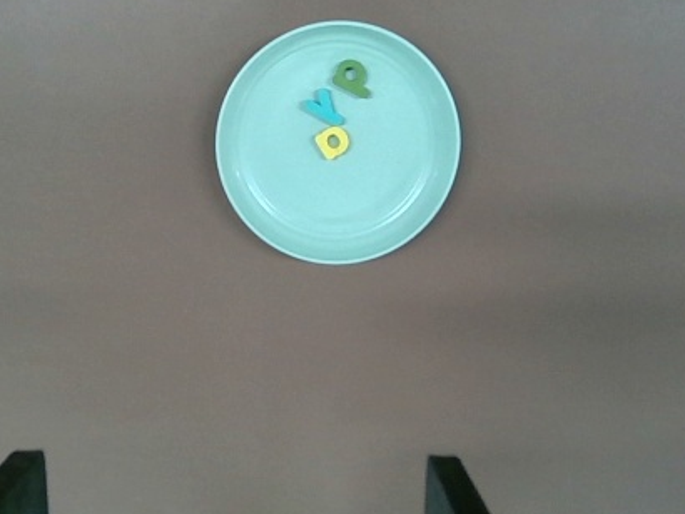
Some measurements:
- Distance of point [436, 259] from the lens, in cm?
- 58.3 centimeters
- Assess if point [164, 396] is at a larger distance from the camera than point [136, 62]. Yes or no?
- yes
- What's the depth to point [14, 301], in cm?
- 58.3 centimeters
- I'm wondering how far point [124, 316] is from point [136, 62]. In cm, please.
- 23.1 centimeters
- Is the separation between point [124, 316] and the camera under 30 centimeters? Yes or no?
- no
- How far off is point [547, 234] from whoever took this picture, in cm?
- 57.9 centimeters
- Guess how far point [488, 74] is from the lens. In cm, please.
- 53.8 centimeters
